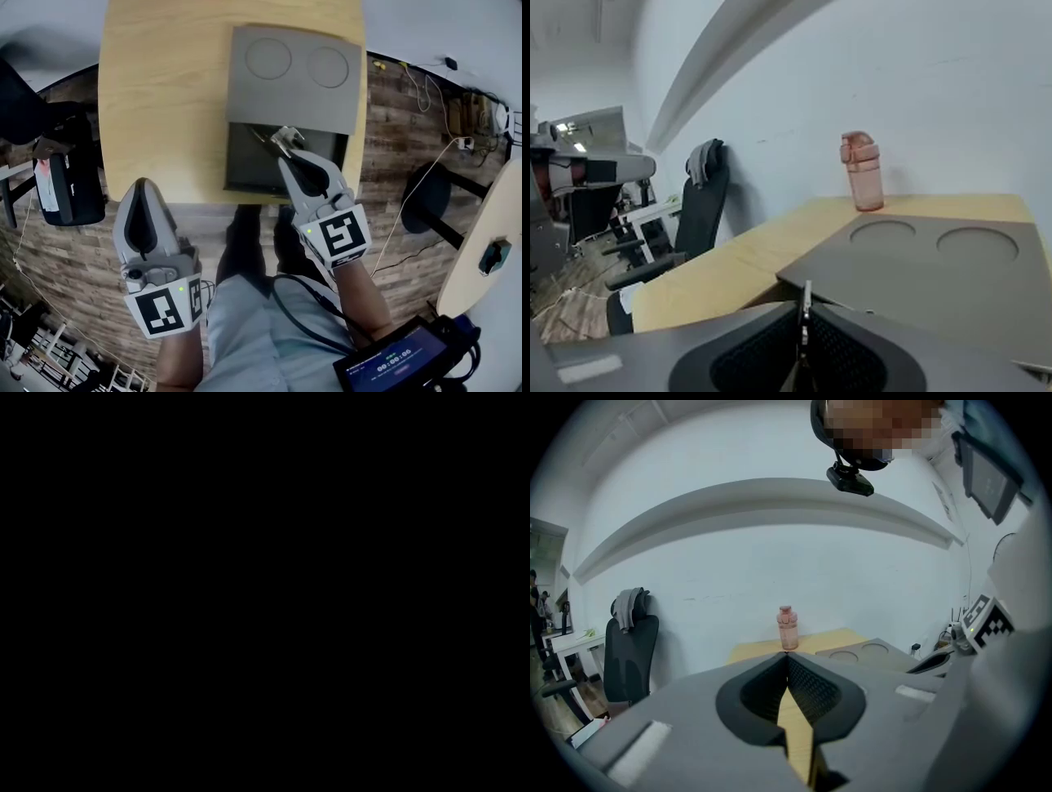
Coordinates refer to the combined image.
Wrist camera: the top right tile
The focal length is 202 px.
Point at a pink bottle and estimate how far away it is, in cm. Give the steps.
Pixel: (862, 174)
Edges: (846, 173), (880, 169)
Apparent size = √((880 − 846)² + (173 − 169)²) = 34 px
True size ≈ 7.8 cm
Distance = focal length × true size / apparent size = 202 × 7.8 / 34 = 46.3 cm
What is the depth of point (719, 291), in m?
0.280
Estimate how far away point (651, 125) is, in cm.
157.9
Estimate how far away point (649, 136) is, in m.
1.814
